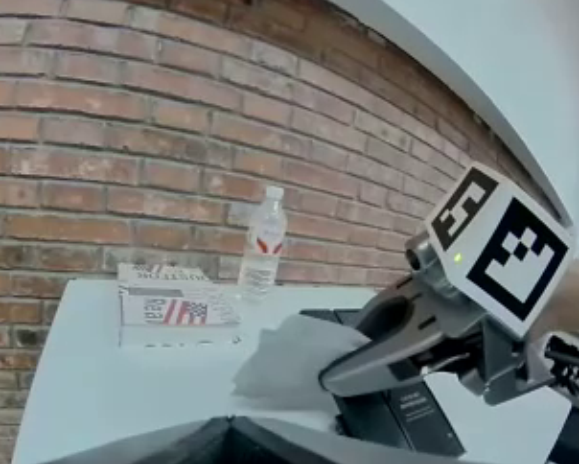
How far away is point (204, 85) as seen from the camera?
536mm

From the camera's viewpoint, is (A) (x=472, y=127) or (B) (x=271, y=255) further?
(A) (x=472, y=127)

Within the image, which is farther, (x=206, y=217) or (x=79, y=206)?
(x=206, y=217)

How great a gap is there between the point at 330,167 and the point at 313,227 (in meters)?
0.153

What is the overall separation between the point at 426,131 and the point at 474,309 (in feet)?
2.974

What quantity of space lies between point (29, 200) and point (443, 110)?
1.184 meters

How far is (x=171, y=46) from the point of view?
0.488 meters

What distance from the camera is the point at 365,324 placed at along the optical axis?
244mm

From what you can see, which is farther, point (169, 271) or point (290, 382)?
point (169, 271)

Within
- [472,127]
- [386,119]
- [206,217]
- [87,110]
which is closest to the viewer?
[87,110]

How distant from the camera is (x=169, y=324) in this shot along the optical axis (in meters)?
0.324

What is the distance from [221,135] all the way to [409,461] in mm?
596

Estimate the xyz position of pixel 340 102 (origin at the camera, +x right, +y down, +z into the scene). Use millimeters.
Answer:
(132, -320, 718)

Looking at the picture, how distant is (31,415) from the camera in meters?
0.152

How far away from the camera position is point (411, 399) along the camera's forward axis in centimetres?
25.4

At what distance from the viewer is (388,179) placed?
85.8 centimetres

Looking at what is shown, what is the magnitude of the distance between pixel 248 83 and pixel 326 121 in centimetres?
21.5

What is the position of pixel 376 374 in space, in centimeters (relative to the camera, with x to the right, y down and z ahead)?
(6.6, 9.9, 19.3)

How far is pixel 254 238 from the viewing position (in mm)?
527

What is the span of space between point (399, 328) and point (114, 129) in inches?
21.06

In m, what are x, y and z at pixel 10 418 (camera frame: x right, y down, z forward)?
(-0.637, 0.427, 0.387)

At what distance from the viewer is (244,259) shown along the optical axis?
548 millimetres

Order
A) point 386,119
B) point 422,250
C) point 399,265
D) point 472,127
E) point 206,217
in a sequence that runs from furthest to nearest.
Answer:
point 472,127 → point 399,265 → point 386,119 → point 206,217 → point 422,250
